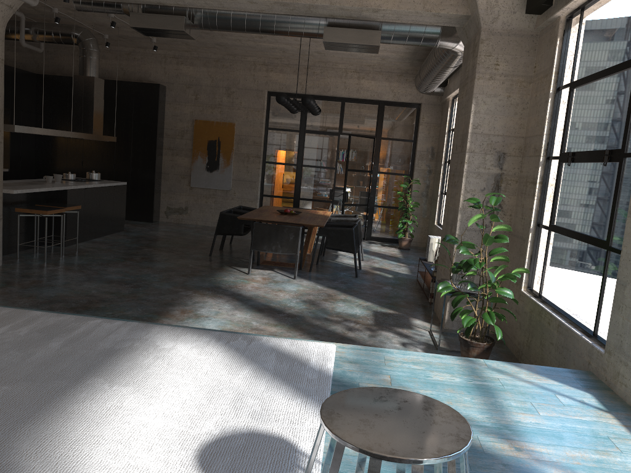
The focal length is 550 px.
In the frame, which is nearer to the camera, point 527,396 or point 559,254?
point 527,396

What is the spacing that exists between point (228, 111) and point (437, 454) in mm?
11394

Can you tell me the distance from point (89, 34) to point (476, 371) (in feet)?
29.3

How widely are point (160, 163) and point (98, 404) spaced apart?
10304mm

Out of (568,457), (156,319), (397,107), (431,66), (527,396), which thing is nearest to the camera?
(568,457)

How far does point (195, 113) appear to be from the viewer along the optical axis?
39.9ft

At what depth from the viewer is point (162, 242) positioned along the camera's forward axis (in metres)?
9.76

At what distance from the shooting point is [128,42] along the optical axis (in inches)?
455

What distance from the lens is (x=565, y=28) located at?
488 centimetres

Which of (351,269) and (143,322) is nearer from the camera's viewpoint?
(143,322)

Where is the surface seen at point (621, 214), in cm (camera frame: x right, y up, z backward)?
(200, 14, -357)

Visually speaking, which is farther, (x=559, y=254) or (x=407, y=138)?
(x=407, y=138)

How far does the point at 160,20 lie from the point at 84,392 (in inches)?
200

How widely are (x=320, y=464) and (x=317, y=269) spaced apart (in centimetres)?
637

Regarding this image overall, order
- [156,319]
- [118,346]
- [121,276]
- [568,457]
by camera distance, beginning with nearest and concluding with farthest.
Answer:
[568,457], [118,346], [156,319], [121,276]

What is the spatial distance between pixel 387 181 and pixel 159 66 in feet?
18.6

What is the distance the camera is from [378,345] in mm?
5162

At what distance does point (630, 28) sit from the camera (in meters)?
3.71

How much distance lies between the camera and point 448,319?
5.91 m

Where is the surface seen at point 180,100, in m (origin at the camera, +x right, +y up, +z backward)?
(-2.99, 3.02, -12.14)

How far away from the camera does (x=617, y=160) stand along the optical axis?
3.69 meters

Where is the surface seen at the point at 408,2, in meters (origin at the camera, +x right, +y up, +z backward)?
(0.97, 2.46, -5.73)

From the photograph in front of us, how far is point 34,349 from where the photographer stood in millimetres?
3125
